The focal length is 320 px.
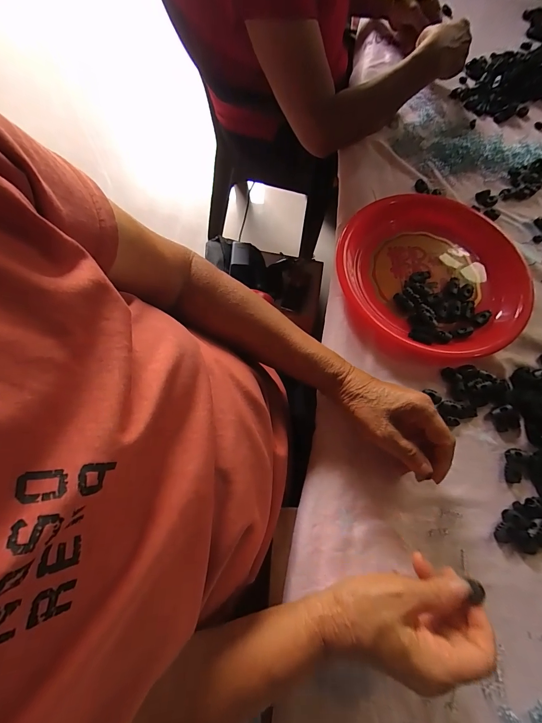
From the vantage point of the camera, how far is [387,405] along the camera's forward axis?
0.32 metres

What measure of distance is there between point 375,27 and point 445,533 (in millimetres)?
964

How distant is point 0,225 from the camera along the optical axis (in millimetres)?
155

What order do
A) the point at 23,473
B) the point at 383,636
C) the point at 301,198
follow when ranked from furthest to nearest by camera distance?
the point at 301,198, the point at 383,636, the point at 23,473

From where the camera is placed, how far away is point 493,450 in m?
0.38

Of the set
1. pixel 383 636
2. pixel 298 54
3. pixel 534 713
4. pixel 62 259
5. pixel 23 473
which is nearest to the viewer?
pixel 23 473

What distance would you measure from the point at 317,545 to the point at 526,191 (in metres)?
0.62

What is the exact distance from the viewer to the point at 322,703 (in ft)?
0.98

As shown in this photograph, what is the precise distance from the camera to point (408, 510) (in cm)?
35.0

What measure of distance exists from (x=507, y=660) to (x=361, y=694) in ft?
0.46

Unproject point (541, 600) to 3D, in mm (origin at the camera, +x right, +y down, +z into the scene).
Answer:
(268, 235, 327)

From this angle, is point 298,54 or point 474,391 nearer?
point 474,391

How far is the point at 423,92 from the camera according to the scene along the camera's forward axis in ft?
1.90

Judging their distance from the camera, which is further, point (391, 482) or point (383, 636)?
point (391, 482)

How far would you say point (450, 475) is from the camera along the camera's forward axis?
1.193 ft

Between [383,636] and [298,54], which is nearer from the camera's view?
[383,636]

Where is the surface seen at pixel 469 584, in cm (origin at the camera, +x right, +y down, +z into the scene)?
(16.2, 18.1, 26.9)

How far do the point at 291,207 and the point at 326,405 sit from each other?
832 mm

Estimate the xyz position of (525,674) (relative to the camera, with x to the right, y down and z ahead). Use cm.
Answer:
(23.3, 28.6, 30.5)

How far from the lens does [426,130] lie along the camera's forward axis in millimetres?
558

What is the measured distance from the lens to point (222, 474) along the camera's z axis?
0.877 feet

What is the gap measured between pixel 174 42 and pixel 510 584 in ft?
8.92

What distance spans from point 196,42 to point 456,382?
71.1 cm
